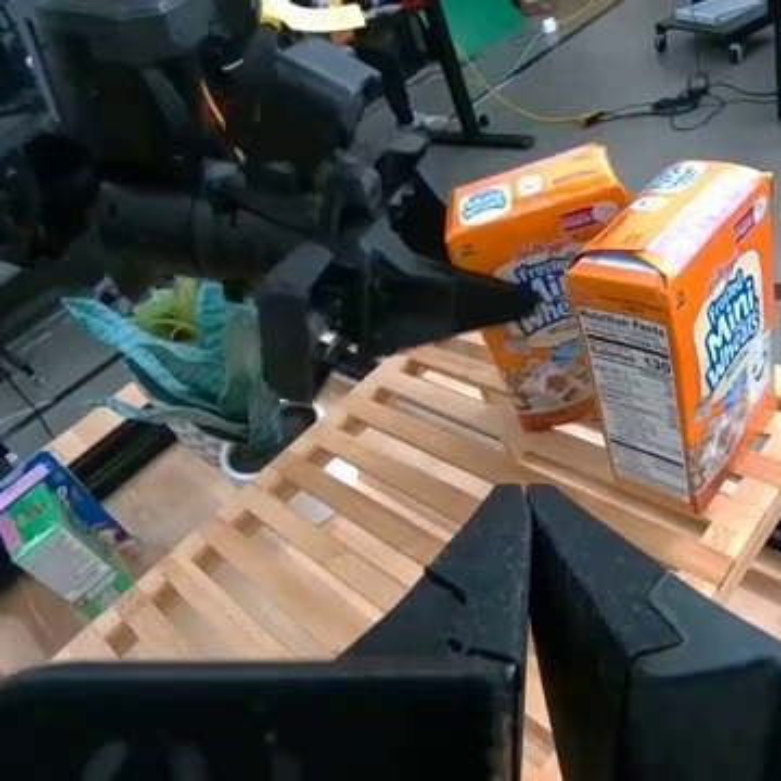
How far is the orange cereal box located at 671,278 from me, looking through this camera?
The orange cereal box located at 671,278 sits about 22.3 centimetres away.
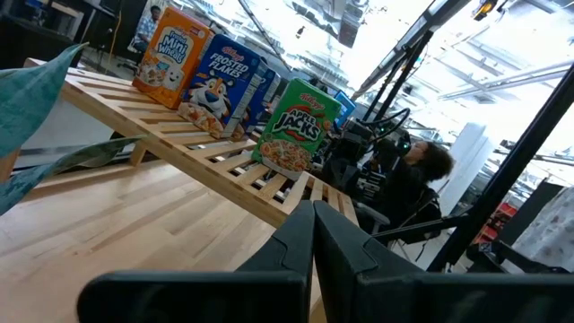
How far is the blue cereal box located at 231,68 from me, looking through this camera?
The blue cereal box located at 231,68 sits about 39.3 centimetres away.
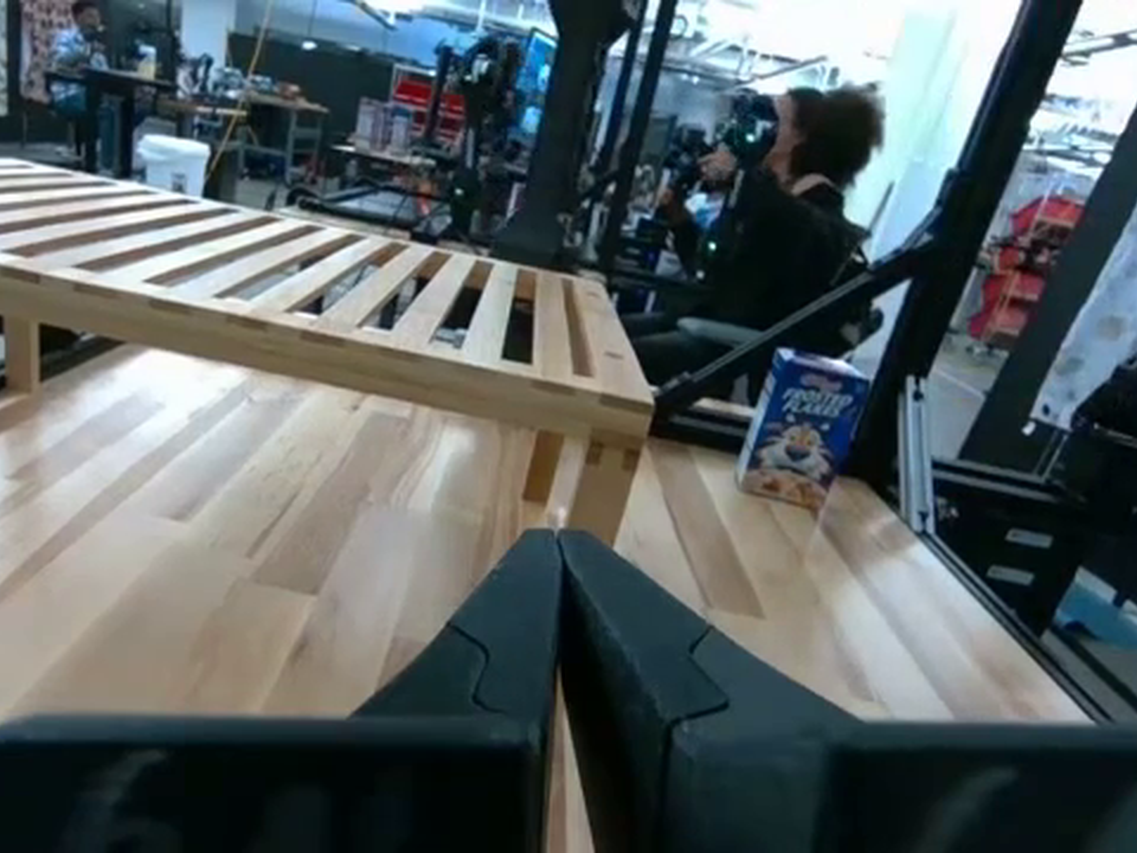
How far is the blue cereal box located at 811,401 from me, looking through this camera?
The blue cereal box located at 811,401 sits about 63.9 centimetres away.
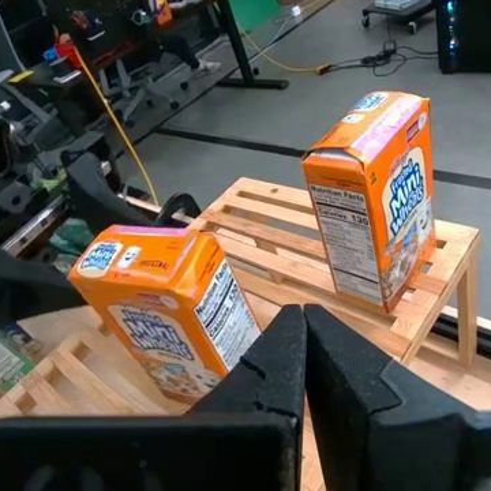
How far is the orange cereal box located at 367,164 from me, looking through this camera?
The orange cereal box located at 367,164 sits about 22.4 centimetres away.
